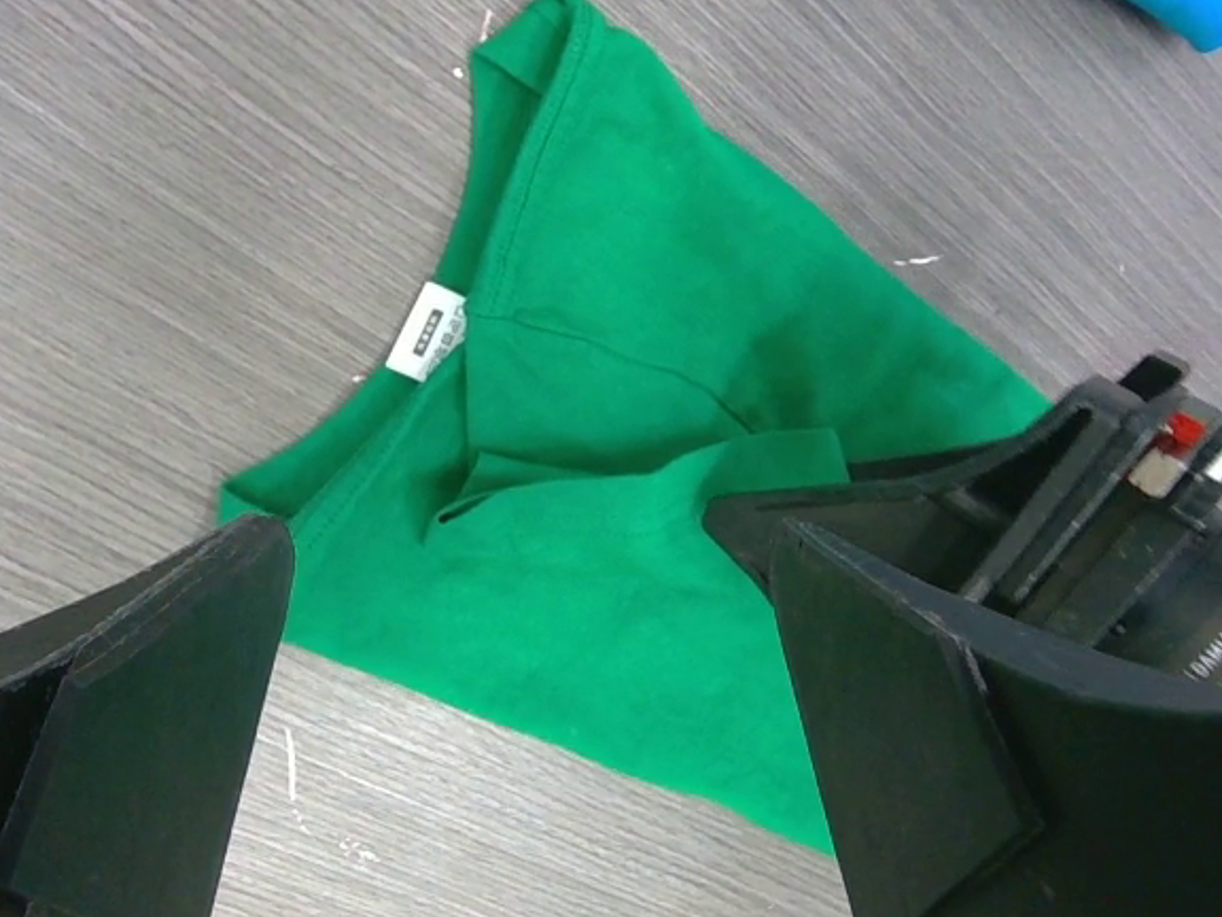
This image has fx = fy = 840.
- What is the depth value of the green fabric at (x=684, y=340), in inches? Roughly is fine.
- 11 inches from the camera.
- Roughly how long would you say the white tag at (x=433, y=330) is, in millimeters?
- Probably 31 millimeters.
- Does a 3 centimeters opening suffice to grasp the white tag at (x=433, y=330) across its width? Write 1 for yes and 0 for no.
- 1
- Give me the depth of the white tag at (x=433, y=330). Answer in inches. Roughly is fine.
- 10 inches, roughly.
